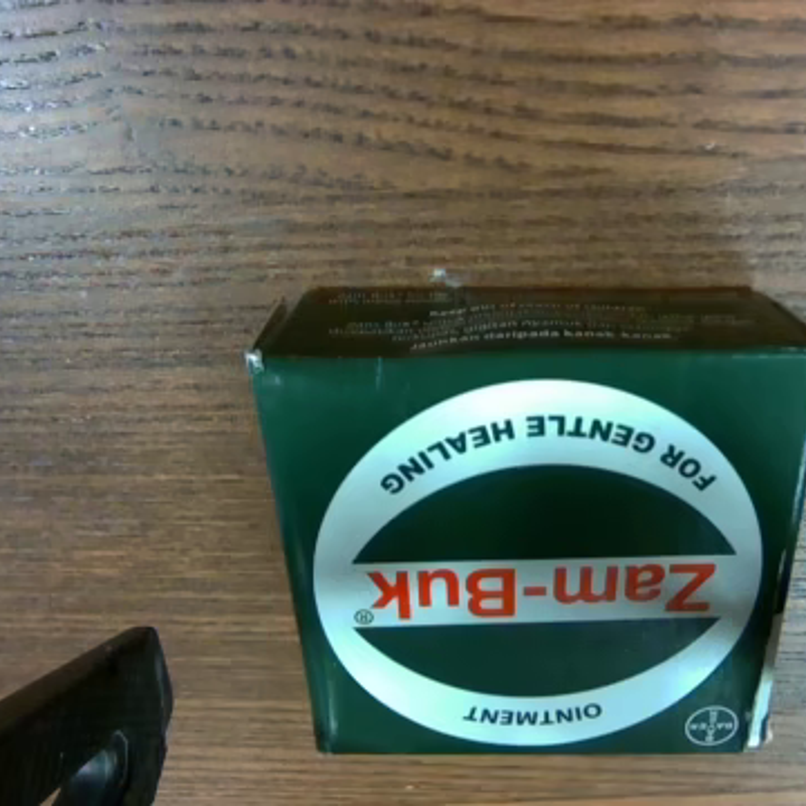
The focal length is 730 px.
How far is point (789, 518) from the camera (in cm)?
8.9
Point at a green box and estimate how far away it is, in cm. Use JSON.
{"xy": [540, 439], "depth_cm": 8.4}
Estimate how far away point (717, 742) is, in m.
0.103
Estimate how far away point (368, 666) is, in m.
0.096
